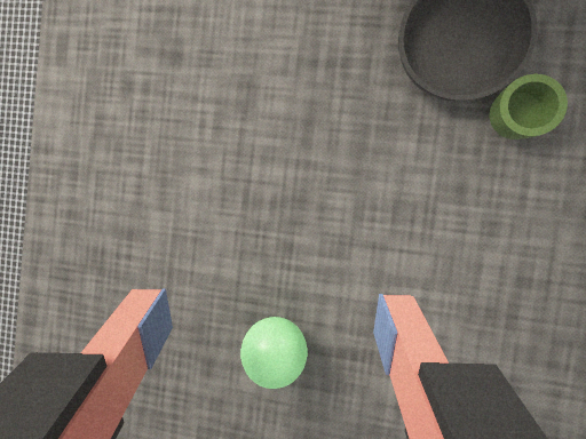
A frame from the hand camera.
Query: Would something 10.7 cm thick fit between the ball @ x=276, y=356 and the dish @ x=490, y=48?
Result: yep
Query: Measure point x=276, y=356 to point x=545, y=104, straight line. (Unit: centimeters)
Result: 20.7
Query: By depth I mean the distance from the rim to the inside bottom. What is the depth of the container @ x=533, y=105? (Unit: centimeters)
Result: 1.3
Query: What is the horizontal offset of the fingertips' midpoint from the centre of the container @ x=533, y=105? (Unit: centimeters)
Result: 16.8
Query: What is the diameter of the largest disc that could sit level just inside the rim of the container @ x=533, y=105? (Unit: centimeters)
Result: 2.5
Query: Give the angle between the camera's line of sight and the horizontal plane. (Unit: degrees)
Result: 82
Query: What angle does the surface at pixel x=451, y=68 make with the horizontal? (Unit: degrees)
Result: 0
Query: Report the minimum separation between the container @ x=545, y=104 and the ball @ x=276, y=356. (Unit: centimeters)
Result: 16.5
